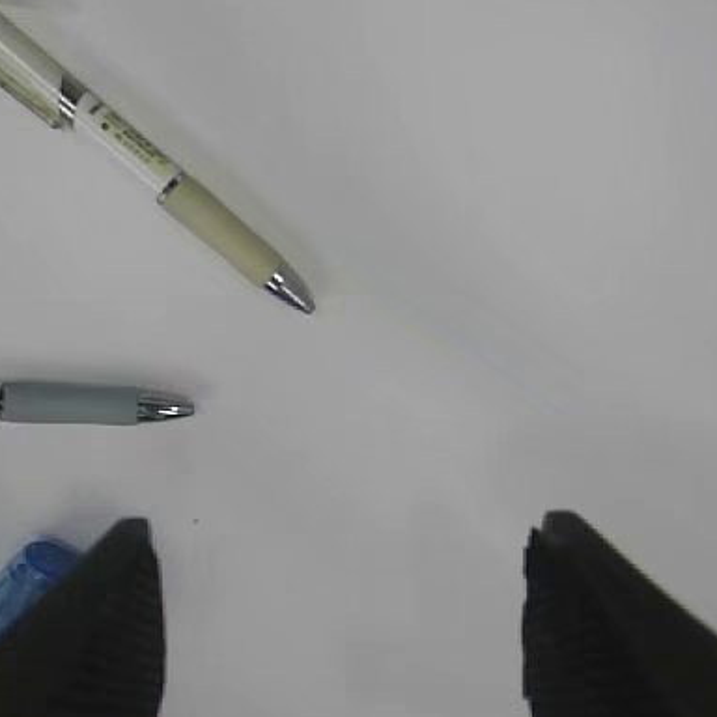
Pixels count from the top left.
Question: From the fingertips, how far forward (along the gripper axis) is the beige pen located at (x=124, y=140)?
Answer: 16.2 centimetres

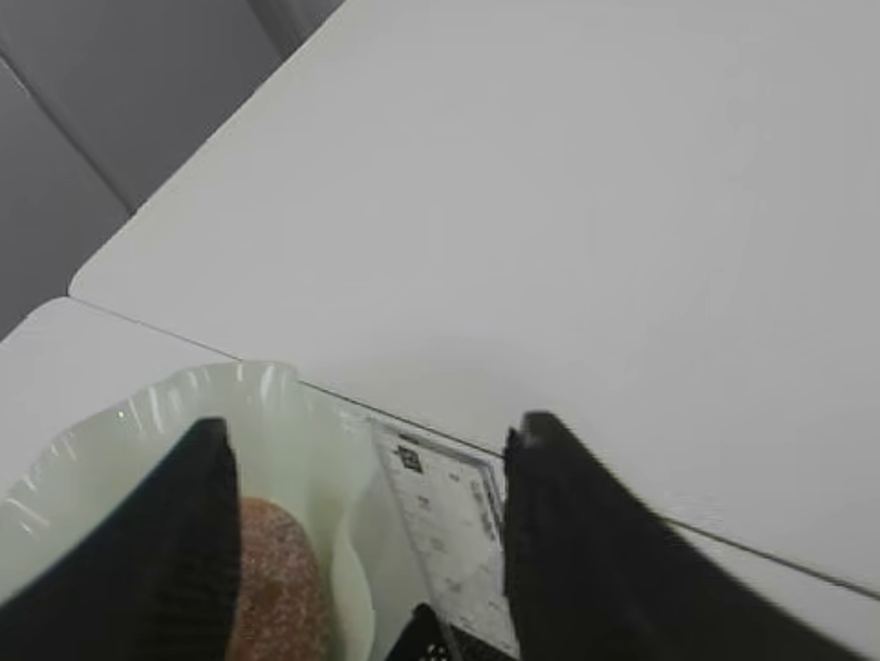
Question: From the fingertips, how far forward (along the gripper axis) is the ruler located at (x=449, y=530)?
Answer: 2.9 centimetres

